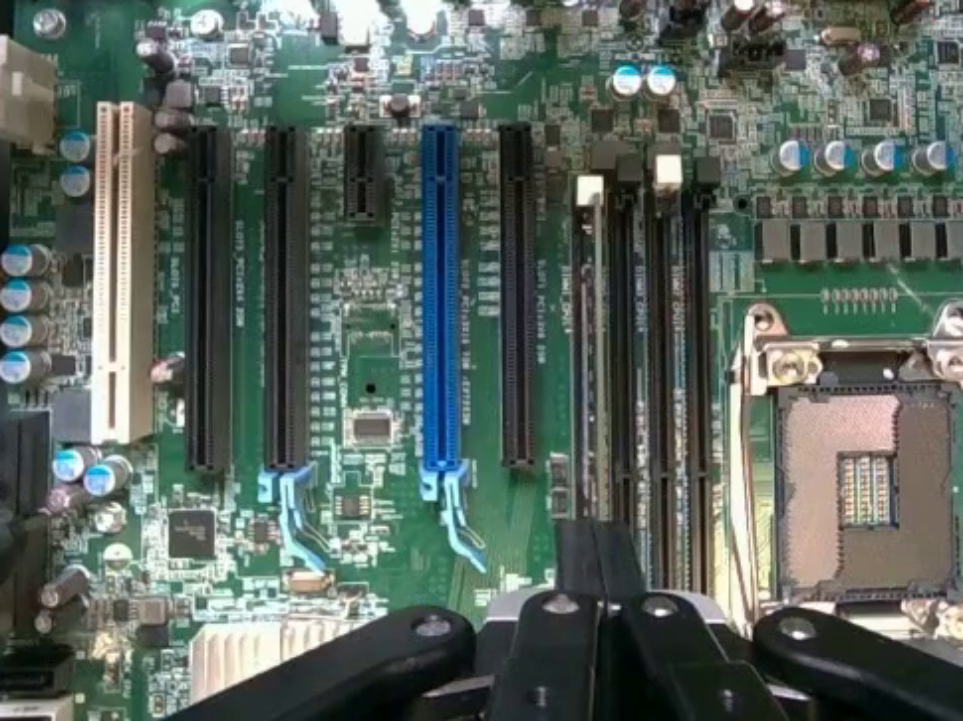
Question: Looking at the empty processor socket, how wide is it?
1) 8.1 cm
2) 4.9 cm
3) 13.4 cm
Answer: 2

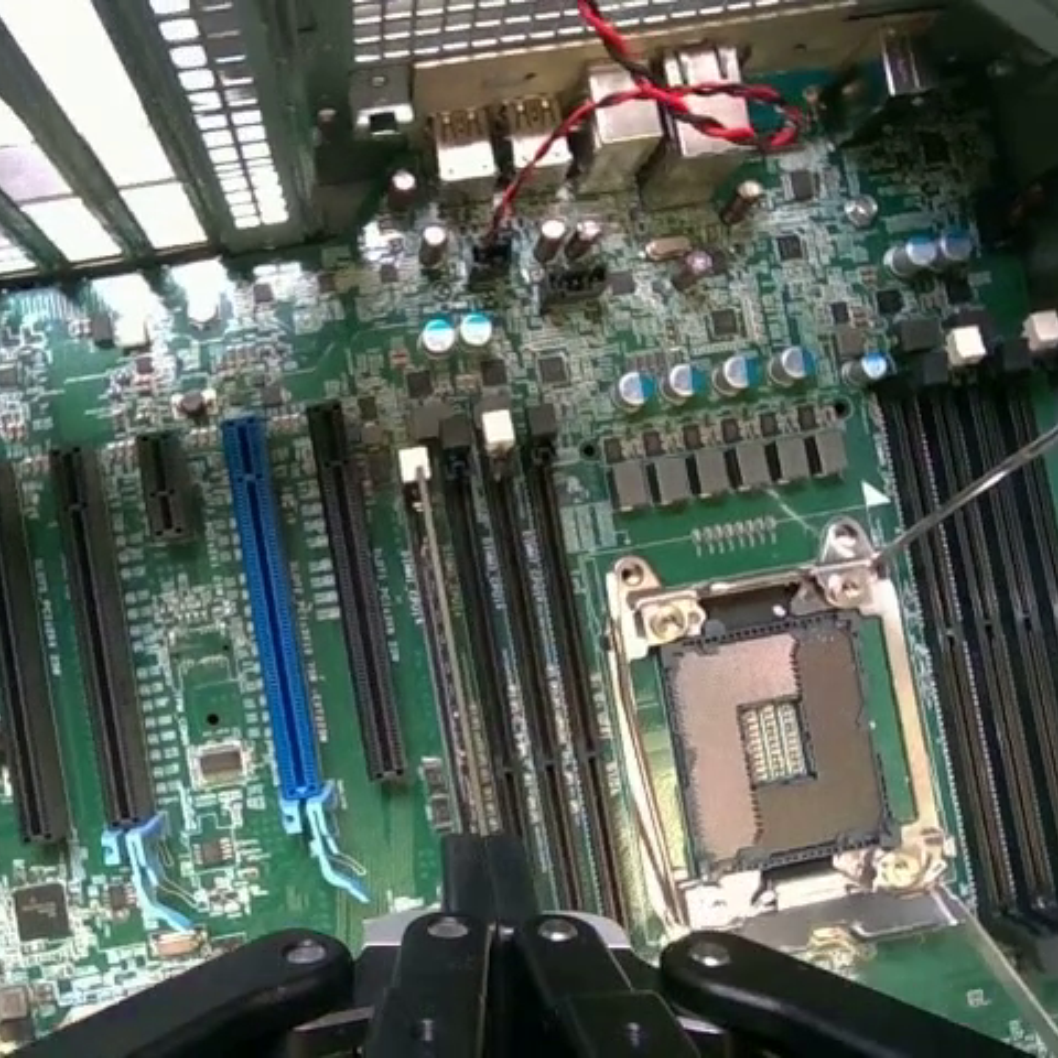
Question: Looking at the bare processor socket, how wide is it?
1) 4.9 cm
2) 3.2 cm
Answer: 1

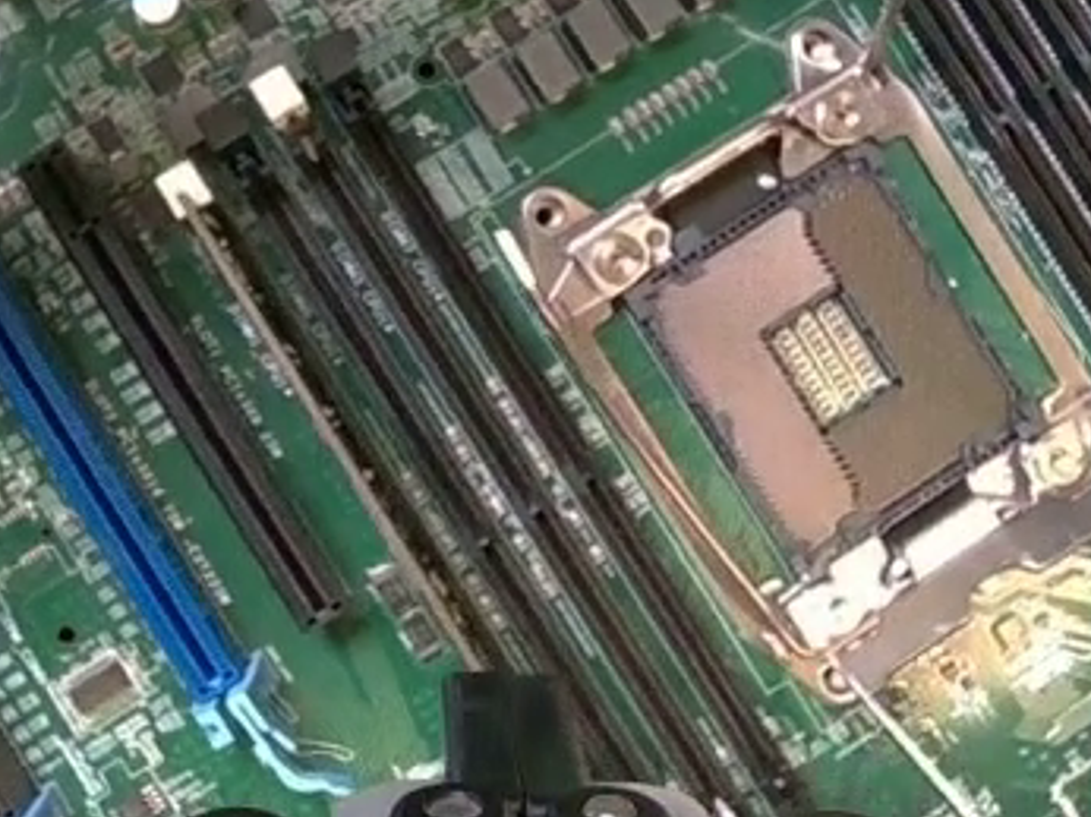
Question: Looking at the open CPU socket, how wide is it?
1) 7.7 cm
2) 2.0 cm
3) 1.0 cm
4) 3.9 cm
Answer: 1

